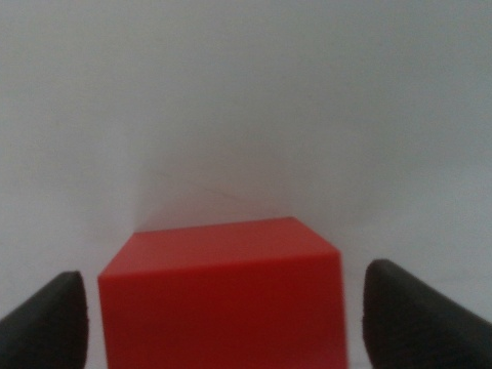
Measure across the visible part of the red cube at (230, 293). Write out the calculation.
True span ~ 5.6 cm
Endpoints: (100, 293), (341, 293)
Span in the image = 341 - 100 = 241 px
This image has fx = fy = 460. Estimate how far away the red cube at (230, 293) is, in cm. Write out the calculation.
Depth = focal length * true span / span in the image = 460 * 5.6 / 241 = 10.7 cm
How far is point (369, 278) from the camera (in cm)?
11.5
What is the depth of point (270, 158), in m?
0.147
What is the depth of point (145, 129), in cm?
14.6
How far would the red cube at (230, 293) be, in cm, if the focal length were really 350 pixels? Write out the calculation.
Depth = focal length * true span / span in the image = 350 * 5.6 / 241 = 8.1 cm
